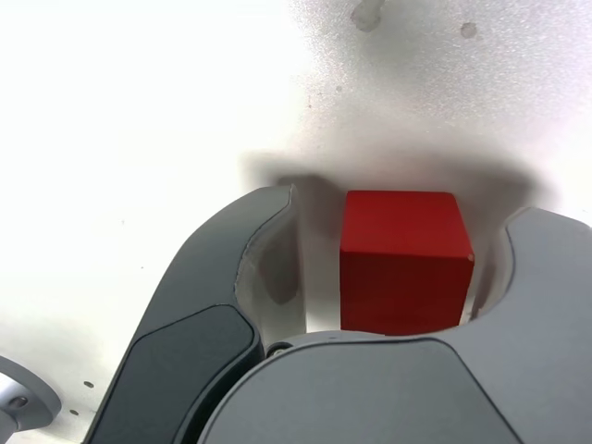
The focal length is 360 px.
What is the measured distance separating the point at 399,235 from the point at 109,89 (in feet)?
0.402

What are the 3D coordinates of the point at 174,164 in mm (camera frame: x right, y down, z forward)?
(-51, -25, 154)

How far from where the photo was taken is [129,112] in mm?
144

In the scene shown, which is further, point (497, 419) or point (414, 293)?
point (414, 293)

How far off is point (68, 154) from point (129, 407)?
0.461 ft

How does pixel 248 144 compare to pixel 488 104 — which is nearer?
pixel 488 104

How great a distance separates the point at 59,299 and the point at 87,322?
23 millimetres

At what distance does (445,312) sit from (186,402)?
8.6 cm

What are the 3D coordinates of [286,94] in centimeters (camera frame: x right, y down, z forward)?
(-0.2, -4.5, 12.8)

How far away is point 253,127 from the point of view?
0.452 feet

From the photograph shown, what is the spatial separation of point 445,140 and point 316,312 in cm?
10.7

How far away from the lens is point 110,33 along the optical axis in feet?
0.420

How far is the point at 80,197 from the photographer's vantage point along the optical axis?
17.6 centimetres

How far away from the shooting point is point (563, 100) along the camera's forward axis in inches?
4.42

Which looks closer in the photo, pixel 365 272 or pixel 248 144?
pixel 365 272

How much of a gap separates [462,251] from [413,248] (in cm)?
1.4

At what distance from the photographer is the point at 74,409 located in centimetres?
32.3

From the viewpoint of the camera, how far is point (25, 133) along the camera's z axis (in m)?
0.160

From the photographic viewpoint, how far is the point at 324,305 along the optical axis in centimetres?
18.6

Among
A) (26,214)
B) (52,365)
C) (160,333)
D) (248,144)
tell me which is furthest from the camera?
(52,365)

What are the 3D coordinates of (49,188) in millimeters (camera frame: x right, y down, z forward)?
(-120, -17, 176)

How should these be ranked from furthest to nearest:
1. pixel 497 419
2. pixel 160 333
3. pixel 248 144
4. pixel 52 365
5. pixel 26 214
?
pixel 52 365 → pixel 26 214 → pixel 248 144 → pixel 160 333 → pixel 497 419

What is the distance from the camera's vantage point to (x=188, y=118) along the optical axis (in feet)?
0.463
